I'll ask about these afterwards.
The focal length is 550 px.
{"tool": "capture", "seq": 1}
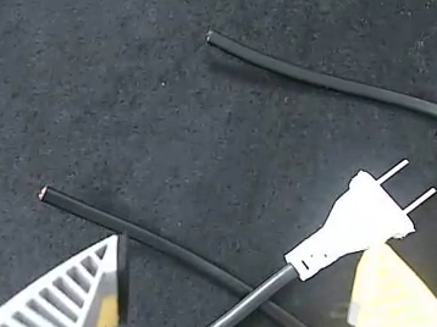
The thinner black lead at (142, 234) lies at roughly 185 mm from the camera.
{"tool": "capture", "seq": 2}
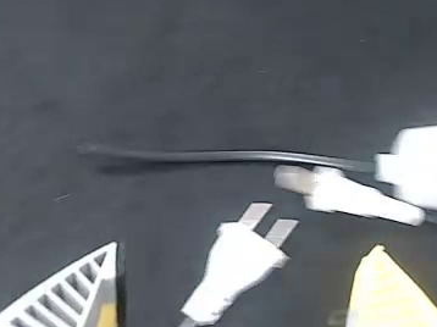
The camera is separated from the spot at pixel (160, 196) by 237 mm.
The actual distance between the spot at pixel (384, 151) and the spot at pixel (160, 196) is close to 96 mm.
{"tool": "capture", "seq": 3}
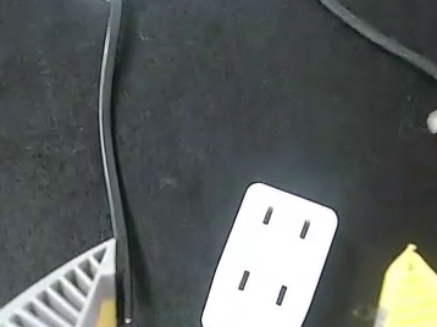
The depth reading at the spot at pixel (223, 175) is 198 mm.
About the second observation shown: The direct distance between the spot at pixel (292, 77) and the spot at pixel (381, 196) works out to 68 mm.
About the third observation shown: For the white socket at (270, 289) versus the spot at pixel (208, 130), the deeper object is the spot at pixel (208, 130).
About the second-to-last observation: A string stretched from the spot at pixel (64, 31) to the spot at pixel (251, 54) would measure 95 mm.
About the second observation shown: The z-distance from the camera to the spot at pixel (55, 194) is 239 mm.
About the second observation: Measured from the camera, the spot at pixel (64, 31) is 275 mm away.
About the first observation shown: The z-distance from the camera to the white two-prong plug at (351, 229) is 181 mm.
